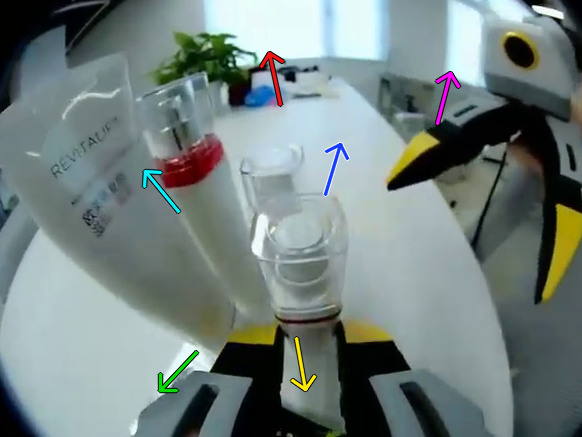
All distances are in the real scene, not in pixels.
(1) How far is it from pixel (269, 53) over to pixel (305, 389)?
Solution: 221.9 cm.
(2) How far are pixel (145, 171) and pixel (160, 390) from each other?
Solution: 17.2 cm.
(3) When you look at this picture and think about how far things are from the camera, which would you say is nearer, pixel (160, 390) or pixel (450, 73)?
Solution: Pixel (160, 390).
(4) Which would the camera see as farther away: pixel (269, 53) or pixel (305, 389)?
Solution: Pixel (269, 53).
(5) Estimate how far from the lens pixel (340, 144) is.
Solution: 38.6 cm.
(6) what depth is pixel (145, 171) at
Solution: 6.7 cm.
